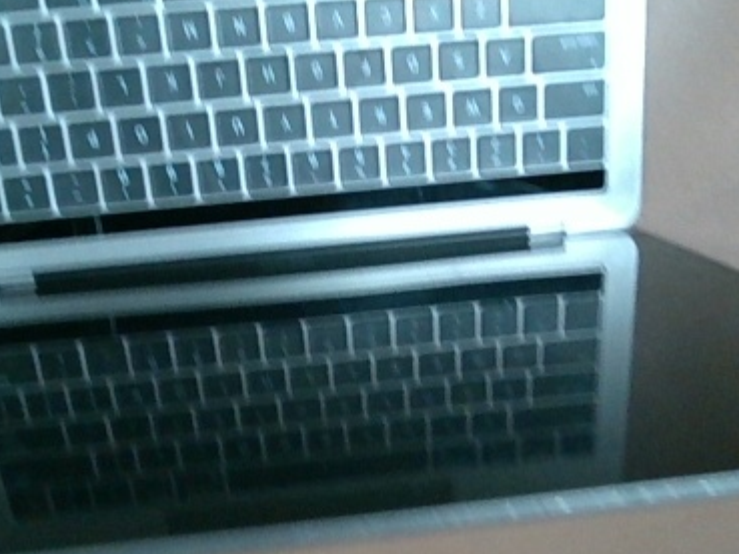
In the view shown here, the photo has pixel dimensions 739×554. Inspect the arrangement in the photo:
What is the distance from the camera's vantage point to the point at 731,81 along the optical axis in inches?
13.15

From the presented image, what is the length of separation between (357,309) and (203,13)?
12.8cm

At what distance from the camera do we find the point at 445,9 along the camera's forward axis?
0.305 metres

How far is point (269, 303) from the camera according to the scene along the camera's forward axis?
28.2cm

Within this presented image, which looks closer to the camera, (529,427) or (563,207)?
(529,427)

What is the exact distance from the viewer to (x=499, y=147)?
32.1 centimetres

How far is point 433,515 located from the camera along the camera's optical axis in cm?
14.2

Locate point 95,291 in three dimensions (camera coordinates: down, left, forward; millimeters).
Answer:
(6, 111, 310)

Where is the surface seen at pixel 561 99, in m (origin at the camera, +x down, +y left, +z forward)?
(-0.071, -0.077, 0.320)

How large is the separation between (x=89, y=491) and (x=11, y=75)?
0.193m

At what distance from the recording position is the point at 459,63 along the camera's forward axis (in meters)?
0.311

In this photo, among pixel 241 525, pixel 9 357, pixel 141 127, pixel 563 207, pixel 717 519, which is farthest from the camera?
pixel 717 519

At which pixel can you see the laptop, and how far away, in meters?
(259,95), 0.304 meters

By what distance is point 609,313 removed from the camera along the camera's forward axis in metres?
0.244

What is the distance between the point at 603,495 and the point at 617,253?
188 millimetres

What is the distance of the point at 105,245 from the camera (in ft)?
1.014

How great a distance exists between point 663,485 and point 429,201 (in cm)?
19.6

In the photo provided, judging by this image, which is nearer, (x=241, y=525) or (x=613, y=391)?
(x=241, y=525)
